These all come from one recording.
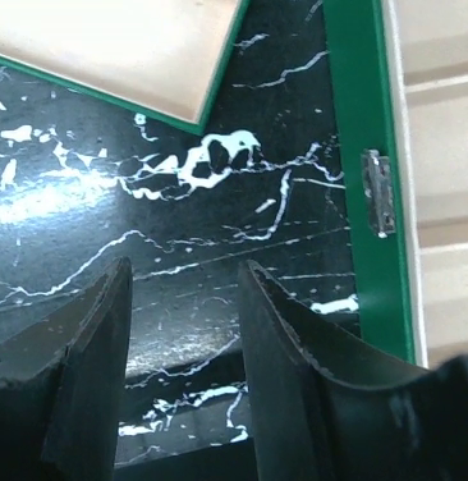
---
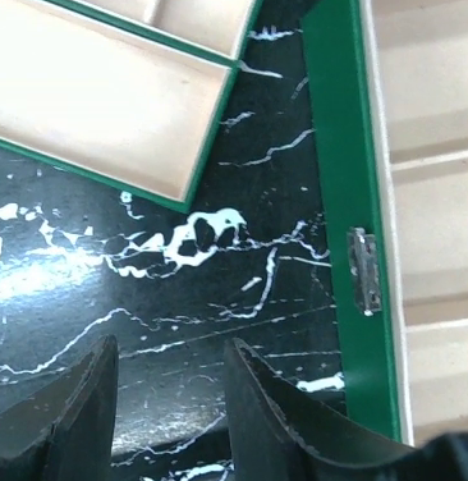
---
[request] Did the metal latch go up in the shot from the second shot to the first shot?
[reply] yes
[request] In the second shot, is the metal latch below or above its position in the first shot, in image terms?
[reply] below
